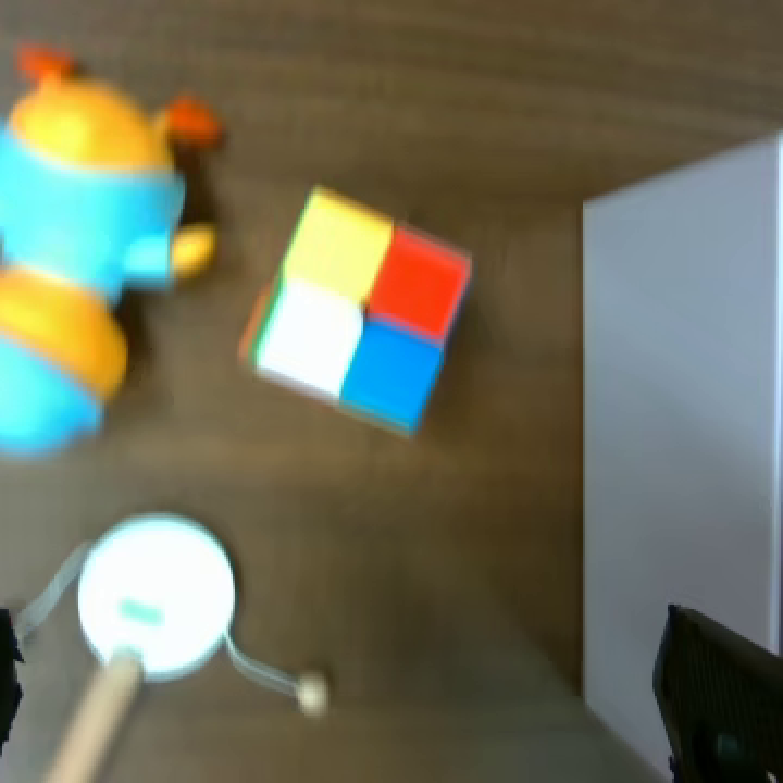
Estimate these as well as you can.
Q1. If x-coordinates increased from the right edge toward the left edge, would the wooden stick at [96, 721] have a lower x-coordinate than the cube at [362, 309]?
A1. no

Q2. Would a person facing the camera see the cube at [362, 309] to the right of the wooden stick at [96, 721]?
A2. no

Q3. If objects in the photo were listed from top to bottom, which of the cube at [362, 309] or the wooden stick at [96, 721] would come earlier?
A3. the cube

